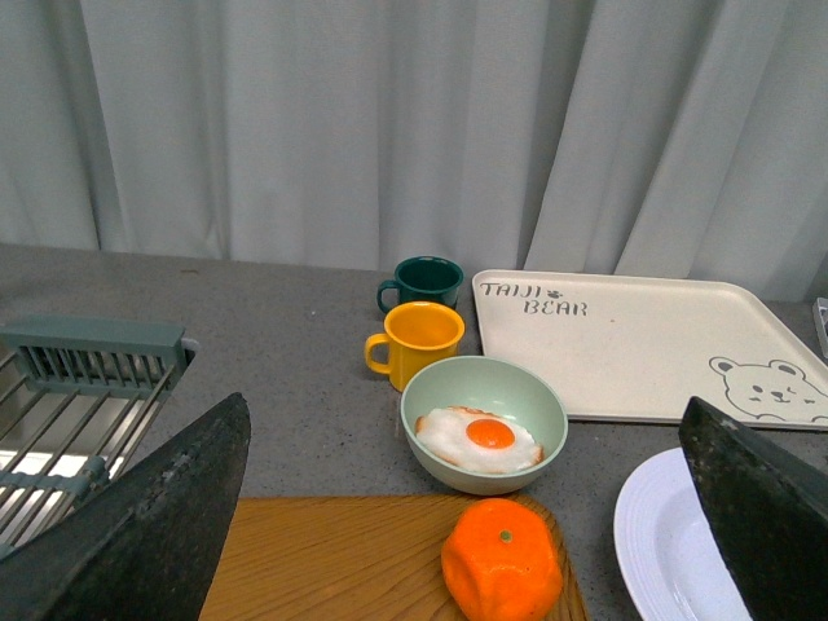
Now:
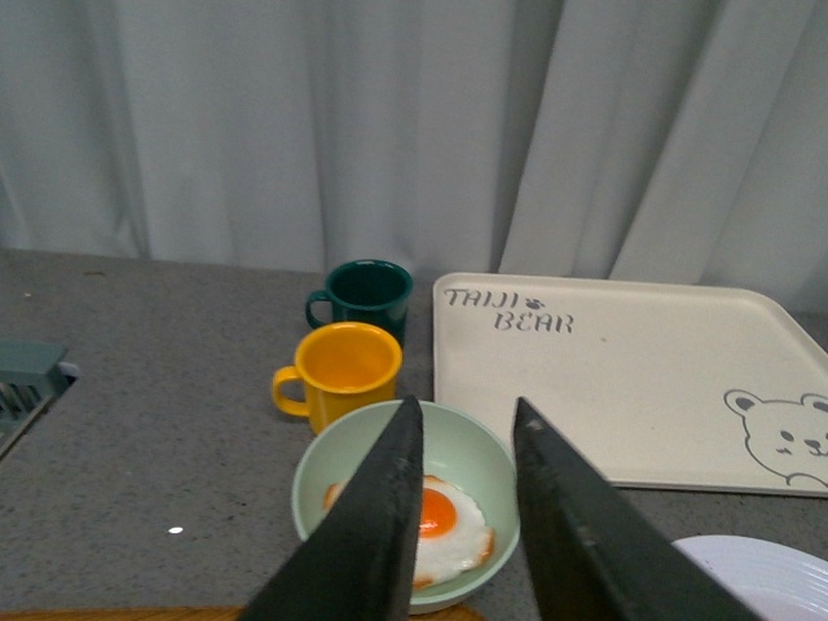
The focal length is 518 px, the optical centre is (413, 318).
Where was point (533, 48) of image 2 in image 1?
[555, 90]
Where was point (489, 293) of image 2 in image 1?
[517, 285]
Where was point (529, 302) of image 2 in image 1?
[550, 292]
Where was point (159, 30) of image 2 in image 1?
[262, 77]
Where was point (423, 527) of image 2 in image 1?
[492, 442]
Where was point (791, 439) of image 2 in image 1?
[760, 391]
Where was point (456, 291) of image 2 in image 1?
[489, 285]
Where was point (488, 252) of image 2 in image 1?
[516, 253]
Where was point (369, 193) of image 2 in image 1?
[420, 204]
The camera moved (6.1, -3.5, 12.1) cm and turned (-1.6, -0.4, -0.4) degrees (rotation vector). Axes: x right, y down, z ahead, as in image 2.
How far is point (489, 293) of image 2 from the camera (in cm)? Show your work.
Same point in image 1: (517, 285)
Lens distortion: small
Without the rotation = (517, 285) rotated by (1.6, 0.4, 0.4) degrees = (521, 271)
Disparity in x = 521 − 489 = 32 px
Pixels from centre = 521 − 413 = 108 px
Depth = (focal length × move right − pixels from centre × move ahead) / disparity = (518 × 6.1 − 108 × 12.1) / 32 = (3159.8 − 1306.8) / 32 = 1853 / 32 = 57.9 cm
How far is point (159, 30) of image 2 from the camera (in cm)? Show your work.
Same point in image 1: (262, 77)
Lens distortion: small
Without the rotation = (262, 77) rotated by (1.6, 0.4, 0.4) degrees = (266, 59)
Disparity in x = 266 − 159 = 107 px
Pixels from centre = 266 − 413 = -147 px
Depth = (focal length × move right − pixels from centre × move ahead) / disparity = (518 × 6.1 − (-147) × 12.1) / 107 = (3159.8 − (-1778.7)) / 107 = 4938.5 / 107 = 46.2 cm
